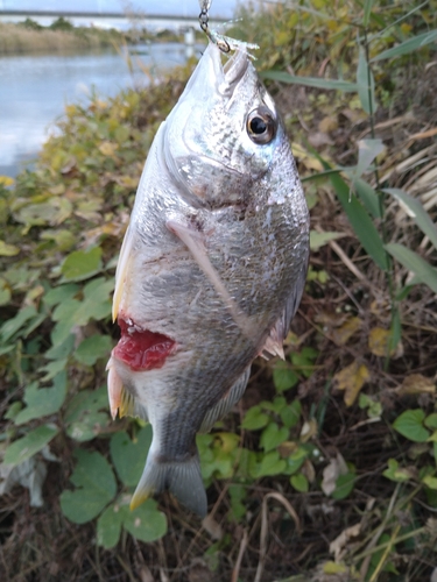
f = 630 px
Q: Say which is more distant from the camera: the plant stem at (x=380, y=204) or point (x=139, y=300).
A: The plant stem at (x=380, y=204)
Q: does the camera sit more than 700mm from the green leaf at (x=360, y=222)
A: No
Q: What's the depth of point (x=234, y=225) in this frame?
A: Approx. 378mm
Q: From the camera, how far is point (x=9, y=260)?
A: Approx. 779mm
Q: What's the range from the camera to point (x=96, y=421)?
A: Approx. 587mm
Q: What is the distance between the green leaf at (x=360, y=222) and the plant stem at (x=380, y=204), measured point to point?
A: Approx. 29mm
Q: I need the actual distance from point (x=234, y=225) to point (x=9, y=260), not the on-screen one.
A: Approx. 483mm
